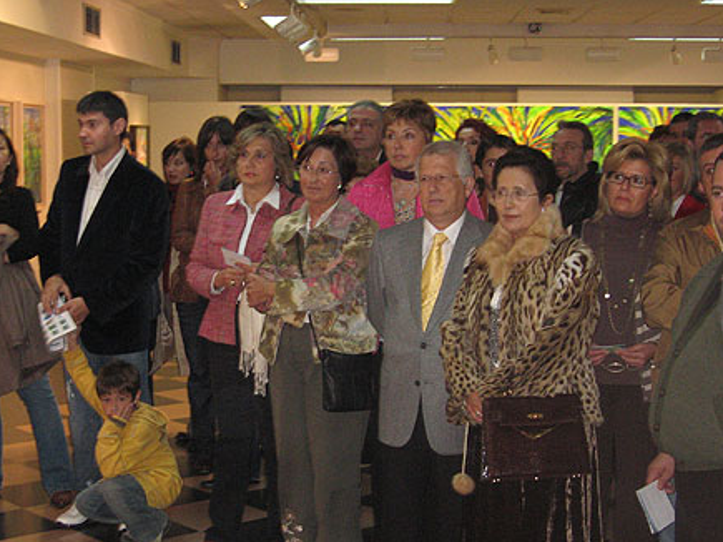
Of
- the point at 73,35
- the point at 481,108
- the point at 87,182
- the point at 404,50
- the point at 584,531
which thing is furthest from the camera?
the point at 404,50

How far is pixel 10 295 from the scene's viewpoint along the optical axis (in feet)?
16.0

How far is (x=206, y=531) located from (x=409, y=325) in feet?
5.15

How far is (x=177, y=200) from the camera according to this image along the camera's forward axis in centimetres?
604

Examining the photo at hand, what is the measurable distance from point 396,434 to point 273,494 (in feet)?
3.94

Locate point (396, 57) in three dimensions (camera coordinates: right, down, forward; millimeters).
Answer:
(511, -3153, 15872)

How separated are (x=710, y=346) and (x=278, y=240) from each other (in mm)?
1850

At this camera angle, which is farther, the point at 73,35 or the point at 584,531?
the point at 73,35

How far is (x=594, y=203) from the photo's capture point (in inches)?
205

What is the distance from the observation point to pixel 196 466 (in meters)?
5.83

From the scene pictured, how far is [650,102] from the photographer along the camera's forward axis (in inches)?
650

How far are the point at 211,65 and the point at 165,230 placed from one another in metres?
11.4

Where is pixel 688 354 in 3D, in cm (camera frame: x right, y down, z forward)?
(81, 21, 270)

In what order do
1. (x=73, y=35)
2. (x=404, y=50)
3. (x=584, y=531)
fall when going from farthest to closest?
(x=404, y=50) > (x=73, y=35) > (x=584, y=531)

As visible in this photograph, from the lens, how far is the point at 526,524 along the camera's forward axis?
10.4ft

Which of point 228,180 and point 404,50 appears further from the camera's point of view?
point 404,50

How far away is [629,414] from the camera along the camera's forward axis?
11.9ft

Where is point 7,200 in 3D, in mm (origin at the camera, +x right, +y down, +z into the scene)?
(-1671, -334, 4961)

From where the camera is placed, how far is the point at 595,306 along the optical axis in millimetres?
3188

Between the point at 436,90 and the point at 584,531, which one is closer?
the point at 584,531

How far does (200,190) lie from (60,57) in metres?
6.00

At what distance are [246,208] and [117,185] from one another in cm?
68

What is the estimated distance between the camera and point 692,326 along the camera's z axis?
2.76m
